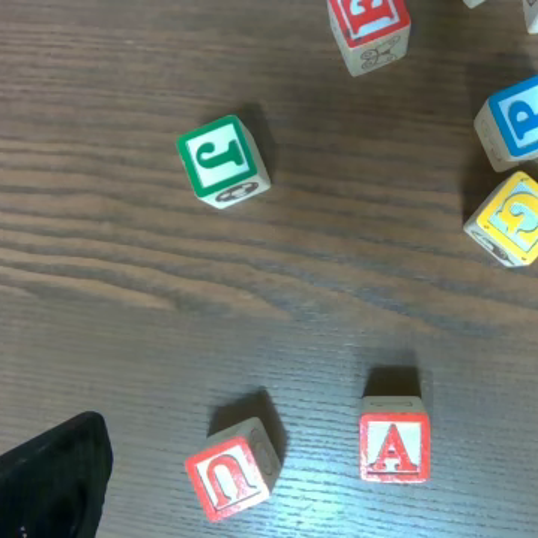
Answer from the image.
From the camera's view, the hand is located, with respect to the block at [220, 154], on the right.
Horizontal move in the image needed to bring the umbrella-marked cube at [525, 121] to the block at [220, 154]: left.
